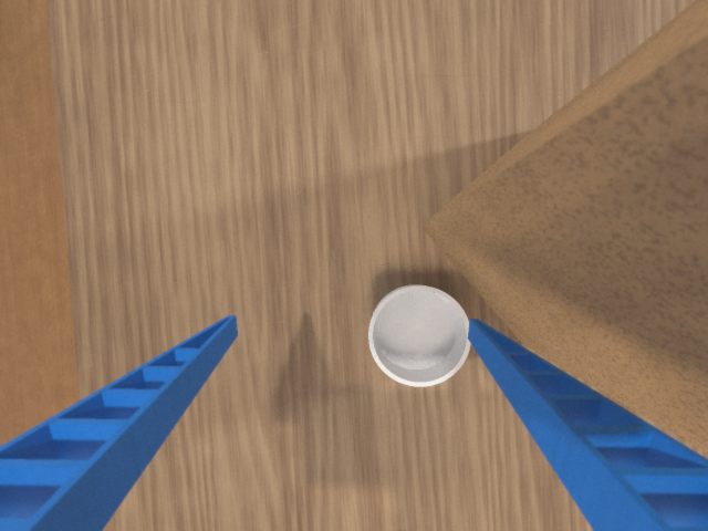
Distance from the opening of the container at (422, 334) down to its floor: 2 centimetres
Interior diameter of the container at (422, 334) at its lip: 6 centimetres
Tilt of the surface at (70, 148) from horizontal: 0 degrees
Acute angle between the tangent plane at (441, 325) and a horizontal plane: 0 degrees
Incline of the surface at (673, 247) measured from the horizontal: 90 degrees
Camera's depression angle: 86 degrees
